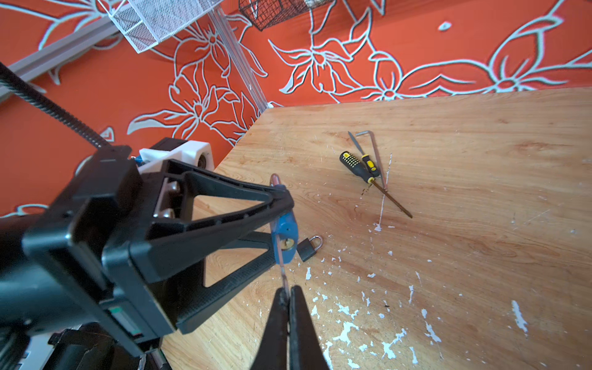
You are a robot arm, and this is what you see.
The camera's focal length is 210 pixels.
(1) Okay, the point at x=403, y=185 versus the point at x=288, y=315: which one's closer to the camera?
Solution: the point at x=288, y=315
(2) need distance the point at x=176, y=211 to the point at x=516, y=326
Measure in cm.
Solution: around 35.6 centimeters
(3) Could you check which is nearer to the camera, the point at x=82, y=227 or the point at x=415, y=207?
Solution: the point at x=82, y=227
